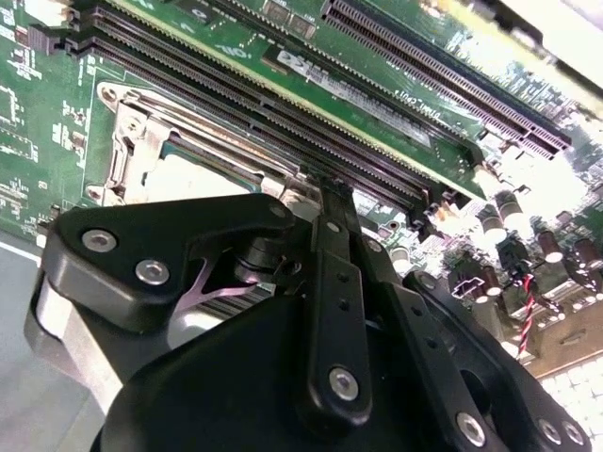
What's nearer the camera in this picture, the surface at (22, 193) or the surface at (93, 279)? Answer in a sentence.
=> Between the surface at (22, 193) and the surface at (93, 279), the one closer to the camera is the surface at (93, 279).
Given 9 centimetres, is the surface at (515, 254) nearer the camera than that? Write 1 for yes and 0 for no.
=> 0
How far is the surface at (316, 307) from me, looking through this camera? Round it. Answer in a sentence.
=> The depth of the surface at (316, 307) is 8 centimetres.
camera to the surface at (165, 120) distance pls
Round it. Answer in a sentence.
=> The range from the camera to the surface at (165, 120) is 14 centimetres.
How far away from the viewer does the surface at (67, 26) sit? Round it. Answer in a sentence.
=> Measured from the camera, the surface at (67, 26) is 12 centimetres away.
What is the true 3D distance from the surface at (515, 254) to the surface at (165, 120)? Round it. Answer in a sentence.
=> The surface at (515, 254) and the surface at (165, 120) are 15 centimetres apart.
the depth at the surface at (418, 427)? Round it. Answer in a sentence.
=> The surface at (418, 427) has a depth from the camera of 7 centimetres.
